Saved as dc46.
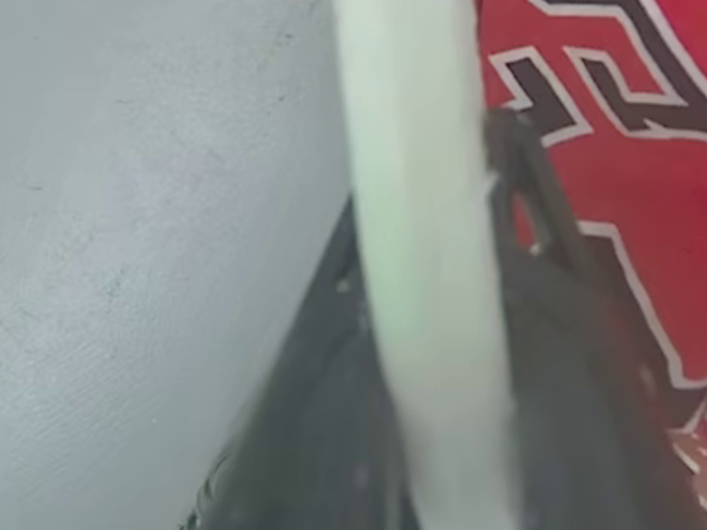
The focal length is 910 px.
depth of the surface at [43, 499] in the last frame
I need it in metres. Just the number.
0.449

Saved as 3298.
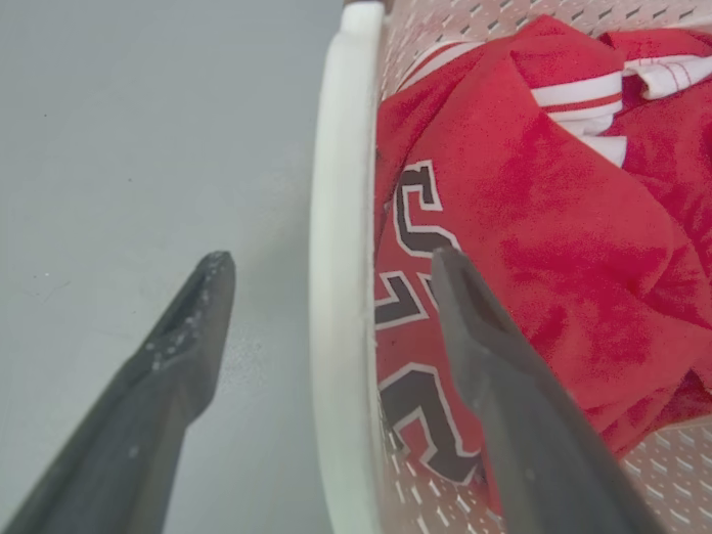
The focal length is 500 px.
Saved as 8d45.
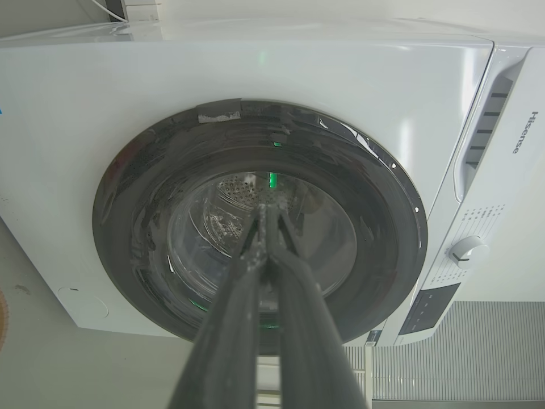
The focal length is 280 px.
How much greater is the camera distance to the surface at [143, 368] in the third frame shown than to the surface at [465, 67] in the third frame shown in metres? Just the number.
0.719

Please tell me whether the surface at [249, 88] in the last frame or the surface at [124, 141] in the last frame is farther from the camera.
surface at [124, 141] in the last frame

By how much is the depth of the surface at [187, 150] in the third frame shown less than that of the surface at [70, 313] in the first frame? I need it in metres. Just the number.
0.099

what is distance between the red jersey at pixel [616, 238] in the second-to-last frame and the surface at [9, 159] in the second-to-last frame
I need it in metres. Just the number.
0.306

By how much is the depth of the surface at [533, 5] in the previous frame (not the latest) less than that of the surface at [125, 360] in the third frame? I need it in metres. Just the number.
0.709

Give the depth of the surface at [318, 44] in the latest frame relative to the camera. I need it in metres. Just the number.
0.279

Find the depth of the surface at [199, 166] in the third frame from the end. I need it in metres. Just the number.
0.399

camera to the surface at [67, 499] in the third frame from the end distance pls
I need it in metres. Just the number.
0.446

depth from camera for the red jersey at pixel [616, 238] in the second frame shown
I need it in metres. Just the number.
0.185

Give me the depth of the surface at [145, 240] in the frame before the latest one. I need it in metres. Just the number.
0.272

